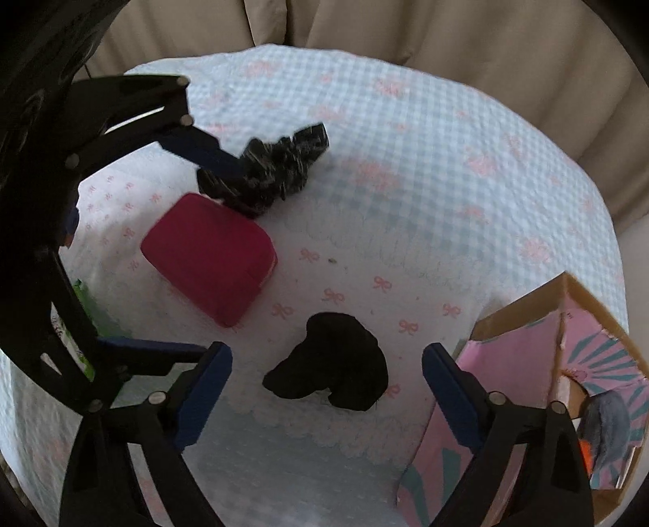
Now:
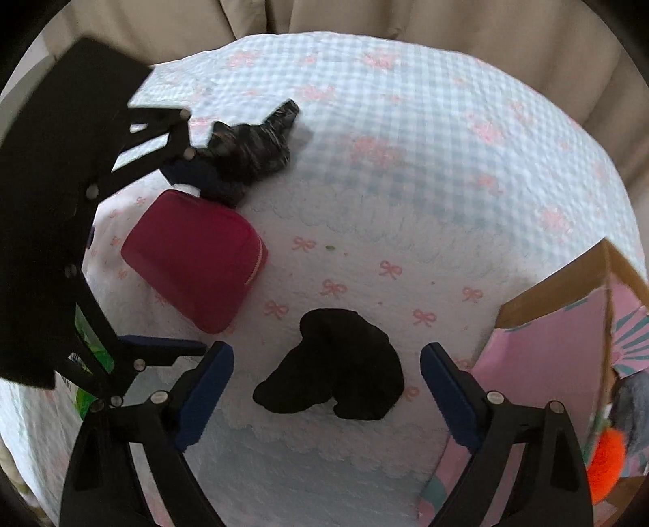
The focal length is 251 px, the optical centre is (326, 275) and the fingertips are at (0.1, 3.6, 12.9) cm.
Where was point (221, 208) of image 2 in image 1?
[240, 217]
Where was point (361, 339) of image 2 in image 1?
[357, 341]
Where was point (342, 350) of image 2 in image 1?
[339, 348]
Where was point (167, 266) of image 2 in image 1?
[183, 262]
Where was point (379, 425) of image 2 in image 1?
[365, 416]
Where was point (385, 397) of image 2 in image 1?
[374, 393]
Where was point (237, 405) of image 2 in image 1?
[241, 393]
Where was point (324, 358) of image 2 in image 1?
[324, 353]
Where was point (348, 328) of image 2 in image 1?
[347, 330]
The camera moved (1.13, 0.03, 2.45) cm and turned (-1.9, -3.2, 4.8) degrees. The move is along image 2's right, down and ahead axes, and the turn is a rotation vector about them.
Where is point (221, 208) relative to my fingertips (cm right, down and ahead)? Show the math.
In image 1: (240, 217)
Lens distortion: too large to triangulate
Depth ≈ 13.9 cm
Right of the camera ≈ -6.3 cm
Down from the camera ≈ -4.1 cm
Offset = (right, down, depth) - fingertips = (-6.3, -4.1, 13.9) - (0.1, 3.6, 12.9) = (-6.4, -7.7, 1.0) cm
Would the fingertips close on that exact spot? no
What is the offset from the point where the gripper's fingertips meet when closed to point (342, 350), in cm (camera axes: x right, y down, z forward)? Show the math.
In image 1: (339, 348)
Lens distortion: small
With the camera's turn undone = (339, 348) rotated by (1.9, 3.2, -4.8) degrees = (359, 337)
Disparity in x = 359 - 342 = 17 px
Pixels from centre = 359 - 326 = 33 px
Depth = (focal length * move right - pixels from centre * move ahead) / disparity = (251 * 1.13 - 33 * 2.45) / 17 = (283.63 - 80.85) / 17 = 202.78 / 17 = 11.9 cm
Right of the camera ≈ 0.8 cm
Down from the camera ≈ 3.7 cm
Offset = (right, down, depth) - fingertips = (0.8, 3.7, 11.9) - (0.1, 3.6, 12.9) = (0.7, 0.1, -1.0) cm
Would the fingertips close on that exact spot? yes
